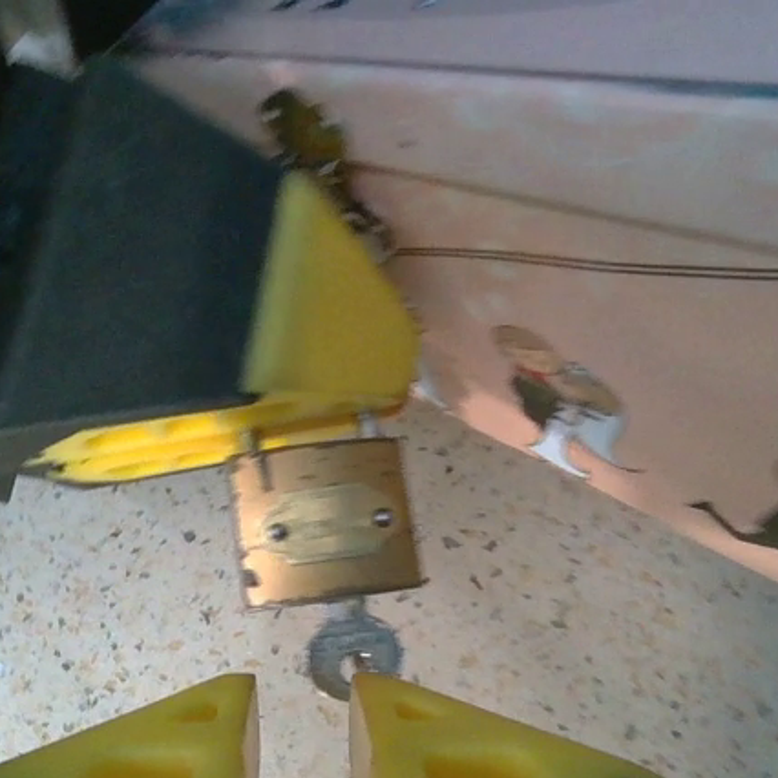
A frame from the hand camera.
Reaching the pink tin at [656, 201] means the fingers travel 4.2 centimeters to the right, 6.1 centimeters up and 2.1 centimeters forward.
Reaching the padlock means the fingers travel 0.3 centimeters to the right, 0.9 centimeters up and 3.2 centimeters forward.
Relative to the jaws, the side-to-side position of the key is 0.8 centimeters to the right.
